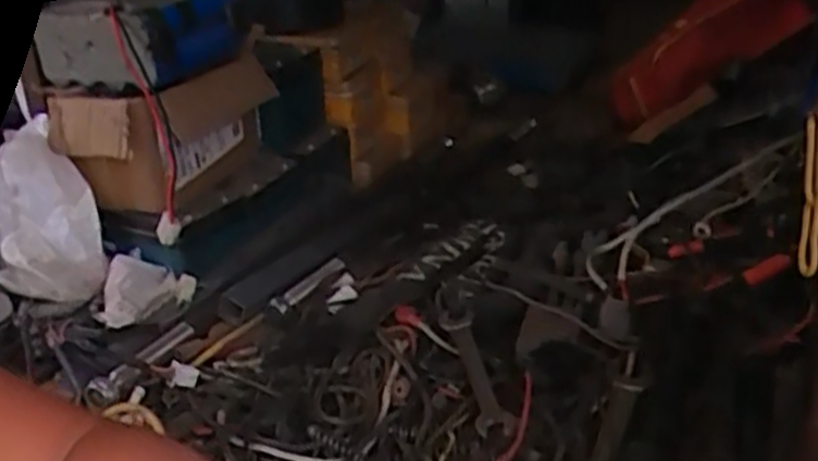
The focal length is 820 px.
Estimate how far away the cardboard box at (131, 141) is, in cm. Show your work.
Edges: (49, 143), (277, 92)
Real size ~ 23.2 cm
Apparent size = sqrt((277 - 49)**2 + (143 - 92)**2) = 234 px
Depth = focal length * real size / apparent size = 820 * 23.2 / 234 = 81.3 cm
